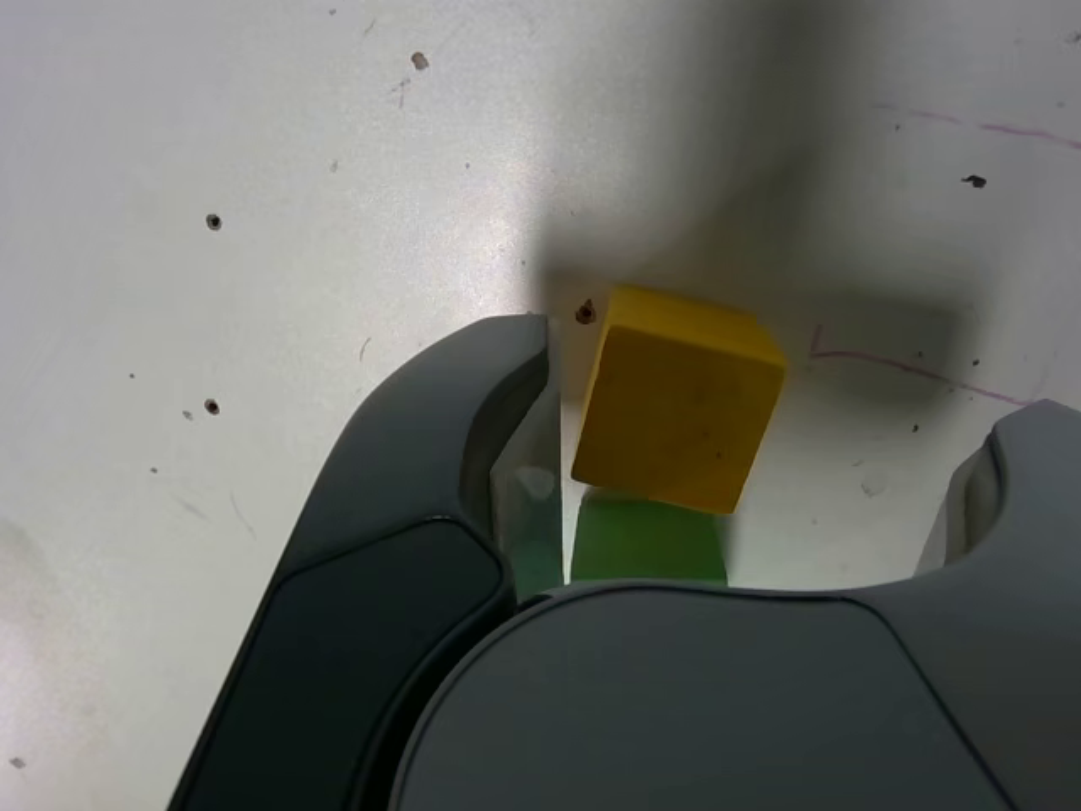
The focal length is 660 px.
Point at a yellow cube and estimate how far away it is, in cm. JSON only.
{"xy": [688, 372], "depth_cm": 14.7}
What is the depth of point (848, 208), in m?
0.17
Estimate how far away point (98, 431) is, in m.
0.22
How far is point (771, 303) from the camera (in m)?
0.18
